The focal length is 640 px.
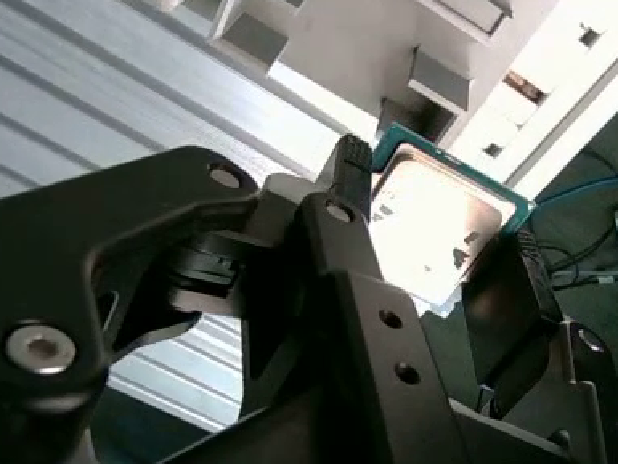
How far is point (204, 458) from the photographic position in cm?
6.8

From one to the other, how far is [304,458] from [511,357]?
0.232 ft

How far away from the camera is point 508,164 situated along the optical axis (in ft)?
1.228

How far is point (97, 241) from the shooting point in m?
0.085

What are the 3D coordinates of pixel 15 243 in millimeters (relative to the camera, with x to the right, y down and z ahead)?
(-35, 2, 80)

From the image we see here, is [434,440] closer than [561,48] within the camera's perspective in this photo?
Yes

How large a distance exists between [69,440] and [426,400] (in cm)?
4.1

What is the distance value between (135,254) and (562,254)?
1421mm

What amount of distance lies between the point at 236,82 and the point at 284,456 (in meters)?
0.332

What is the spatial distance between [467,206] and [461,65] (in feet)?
0.716

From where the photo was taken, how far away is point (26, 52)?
40.0 cm

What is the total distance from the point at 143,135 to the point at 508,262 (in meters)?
0.319

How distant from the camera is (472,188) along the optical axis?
0.457 ft

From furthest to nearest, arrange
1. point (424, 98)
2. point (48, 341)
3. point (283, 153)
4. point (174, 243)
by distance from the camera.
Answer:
point (283, 153), point (424, 98), point (174, 243), point (48, 341)

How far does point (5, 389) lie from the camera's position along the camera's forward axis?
0.063 meters

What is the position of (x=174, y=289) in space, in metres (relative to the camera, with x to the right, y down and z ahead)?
(-0.022, 0.010, 0.109)

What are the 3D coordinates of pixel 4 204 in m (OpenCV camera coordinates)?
(-0.038, -0.003, 0.085)

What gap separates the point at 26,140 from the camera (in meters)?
0.439

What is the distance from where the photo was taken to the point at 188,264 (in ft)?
0.354

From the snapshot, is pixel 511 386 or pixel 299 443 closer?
pixel 299 443

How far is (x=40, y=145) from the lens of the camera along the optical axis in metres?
0.438

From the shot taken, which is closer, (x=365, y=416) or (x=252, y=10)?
(x=365, y=416)

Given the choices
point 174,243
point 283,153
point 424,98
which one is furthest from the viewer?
point 283,153
